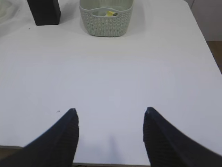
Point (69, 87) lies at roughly 407 millimetres from the camera.
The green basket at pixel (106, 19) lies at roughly 464 millimetres from the camera.
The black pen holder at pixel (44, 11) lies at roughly 526 millimetres from the camera.
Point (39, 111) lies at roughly 368 millimetres from the camera.
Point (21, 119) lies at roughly 357 millimetres from the camera.
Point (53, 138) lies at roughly 80 millimetres from the camera.
